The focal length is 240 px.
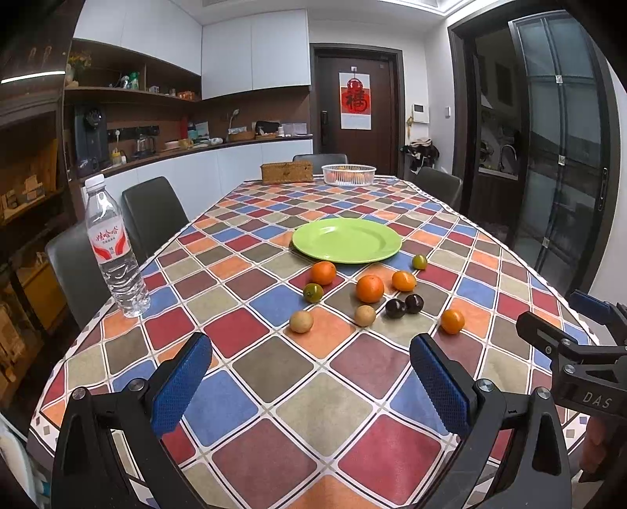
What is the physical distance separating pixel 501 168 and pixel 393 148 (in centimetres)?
144.8

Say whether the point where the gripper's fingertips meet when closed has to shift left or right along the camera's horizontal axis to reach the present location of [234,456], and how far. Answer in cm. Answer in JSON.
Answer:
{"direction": "left", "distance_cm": 6.4}

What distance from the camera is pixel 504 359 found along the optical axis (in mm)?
208

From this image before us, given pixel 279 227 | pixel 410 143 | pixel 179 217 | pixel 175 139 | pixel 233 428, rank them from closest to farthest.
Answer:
pixel 233 428, pixel 279 227, pixel 179 217, pixel 175 139, pixel 410 143

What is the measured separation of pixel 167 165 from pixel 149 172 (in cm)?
19.0

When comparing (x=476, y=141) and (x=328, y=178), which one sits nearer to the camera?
(x=328, y=178)

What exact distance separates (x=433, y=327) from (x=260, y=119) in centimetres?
241.8

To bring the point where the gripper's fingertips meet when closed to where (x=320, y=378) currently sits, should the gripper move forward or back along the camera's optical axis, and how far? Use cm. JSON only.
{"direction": "forward", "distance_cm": 9.4}

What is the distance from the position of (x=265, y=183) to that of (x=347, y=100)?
178.5cm

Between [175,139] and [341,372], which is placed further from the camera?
[175,139]

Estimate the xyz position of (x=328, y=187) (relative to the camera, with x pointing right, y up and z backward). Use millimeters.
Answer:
(77, 344, -1008)

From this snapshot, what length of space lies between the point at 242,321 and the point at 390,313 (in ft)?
0.622

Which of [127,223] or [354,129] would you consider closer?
[127,223]

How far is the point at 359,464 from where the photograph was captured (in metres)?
0.143

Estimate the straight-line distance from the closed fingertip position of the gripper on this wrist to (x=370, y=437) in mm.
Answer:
127

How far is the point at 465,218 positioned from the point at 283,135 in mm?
1917

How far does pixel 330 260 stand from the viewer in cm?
39.4

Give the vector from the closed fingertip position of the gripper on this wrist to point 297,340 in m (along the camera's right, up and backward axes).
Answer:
(-0.015, -0.051, -0.143)

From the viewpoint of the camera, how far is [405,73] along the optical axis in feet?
5.815

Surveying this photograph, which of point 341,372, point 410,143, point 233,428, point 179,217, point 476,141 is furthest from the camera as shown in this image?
point 410,143

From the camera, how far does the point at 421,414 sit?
0.576 feet

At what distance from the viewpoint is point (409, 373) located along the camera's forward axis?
0.719 feet

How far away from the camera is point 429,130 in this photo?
2.041 m

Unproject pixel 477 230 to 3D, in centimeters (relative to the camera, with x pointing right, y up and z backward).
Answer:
(46.9, 10.1, -55.9)

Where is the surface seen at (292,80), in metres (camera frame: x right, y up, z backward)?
(-0.162, 1.604, -1.622)

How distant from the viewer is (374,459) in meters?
0.145

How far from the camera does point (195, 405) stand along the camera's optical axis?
7.48 inches
